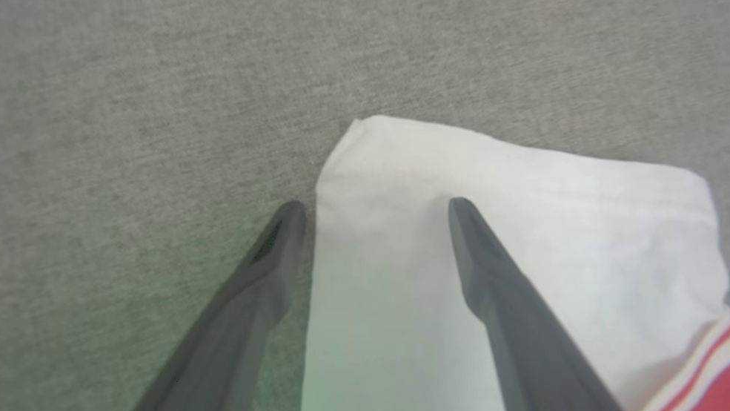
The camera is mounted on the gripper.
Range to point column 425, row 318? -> ~11.6 centimetres
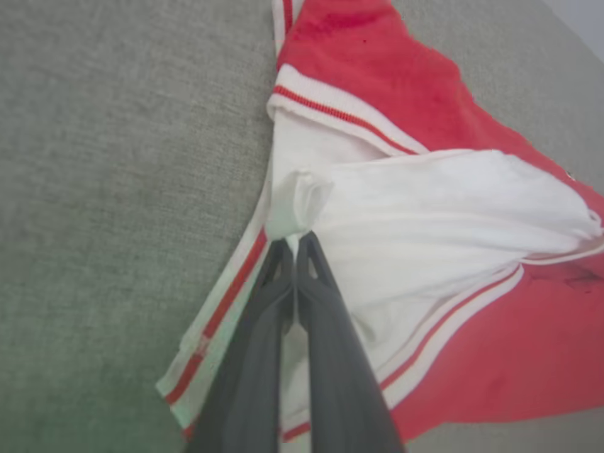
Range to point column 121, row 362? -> ~9.4 centimetres
